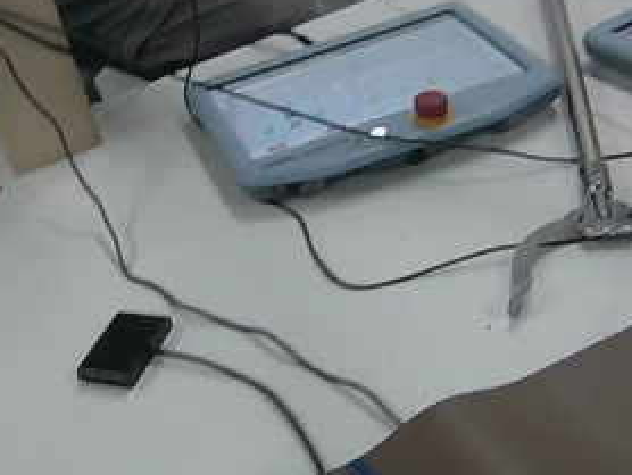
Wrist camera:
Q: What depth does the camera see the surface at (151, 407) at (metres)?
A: 0.624 metres
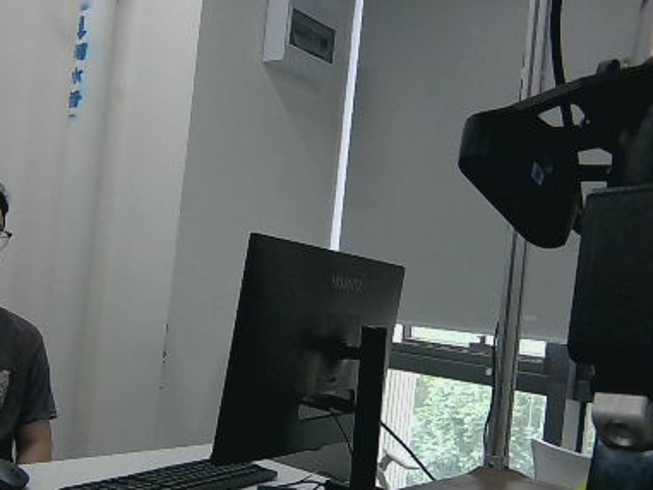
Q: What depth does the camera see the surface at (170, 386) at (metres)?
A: 2.370 metres
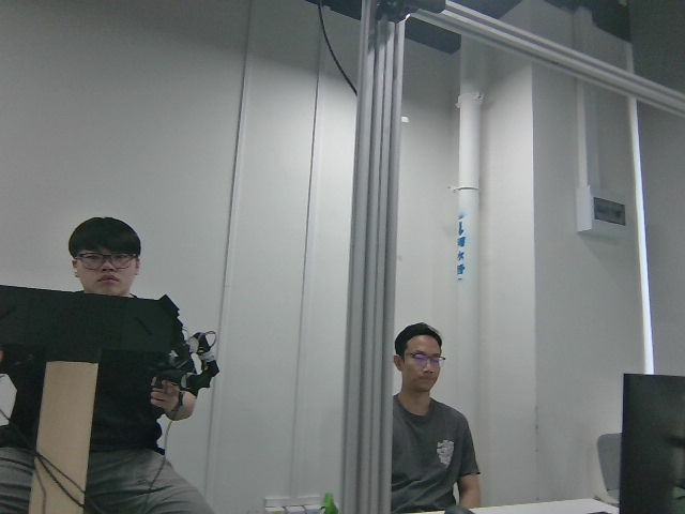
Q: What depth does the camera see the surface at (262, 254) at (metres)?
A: 2.537 metres
